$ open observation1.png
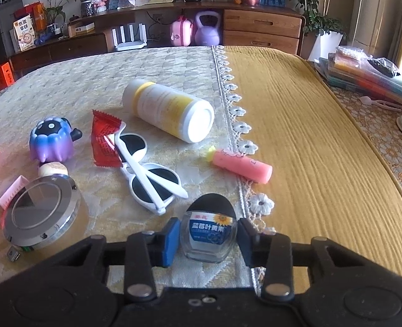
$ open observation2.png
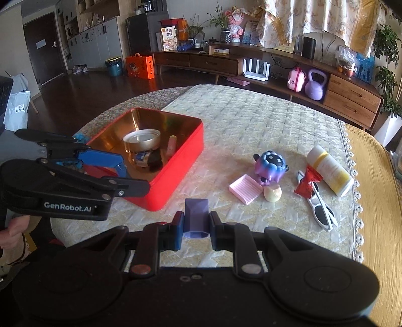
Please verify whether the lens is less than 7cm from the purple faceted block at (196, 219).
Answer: nope
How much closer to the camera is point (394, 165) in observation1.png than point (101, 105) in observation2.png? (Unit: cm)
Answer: 154.1cm
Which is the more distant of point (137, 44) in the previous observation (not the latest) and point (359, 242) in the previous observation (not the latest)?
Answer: point (137, 44) in the previous observation (not the latest)
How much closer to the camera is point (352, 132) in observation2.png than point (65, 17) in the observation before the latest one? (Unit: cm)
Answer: 112.4cm
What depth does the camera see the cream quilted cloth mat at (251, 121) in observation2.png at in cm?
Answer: about 44.8cm
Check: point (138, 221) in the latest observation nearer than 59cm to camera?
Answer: yep
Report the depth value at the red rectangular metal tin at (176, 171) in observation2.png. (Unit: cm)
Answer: about 29.2cm
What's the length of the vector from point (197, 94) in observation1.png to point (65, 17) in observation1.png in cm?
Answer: about 213.1cm
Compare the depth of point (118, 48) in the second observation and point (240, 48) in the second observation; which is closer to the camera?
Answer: point (240, 48) in the second observation
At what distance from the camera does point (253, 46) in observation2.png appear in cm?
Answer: about 142.4cm
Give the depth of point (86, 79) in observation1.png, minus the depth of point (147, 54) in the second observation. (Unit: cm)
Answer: -163.2cm
